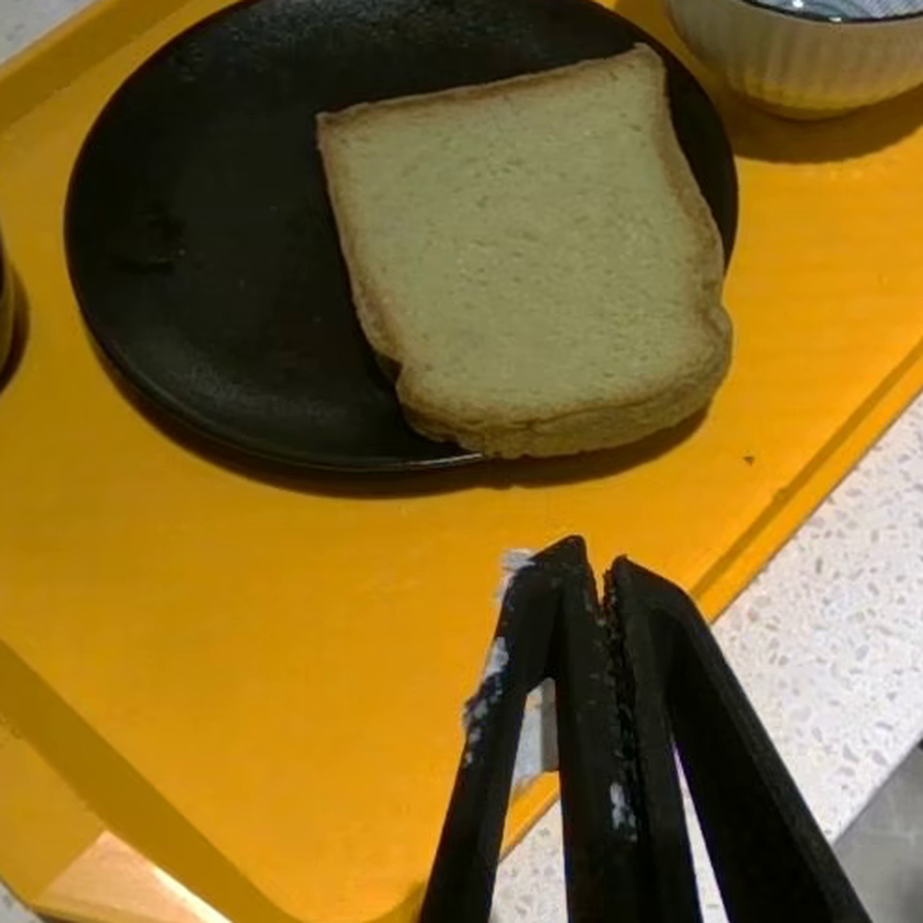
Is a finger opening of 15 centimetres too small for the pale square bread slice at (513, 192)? no
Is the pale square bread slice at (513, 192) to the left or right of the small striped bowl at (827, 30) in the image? left
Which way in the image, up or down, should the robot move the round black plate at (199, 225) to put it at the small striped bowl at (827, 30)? up
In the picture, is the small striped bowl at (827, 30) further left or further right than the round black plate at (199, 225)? right
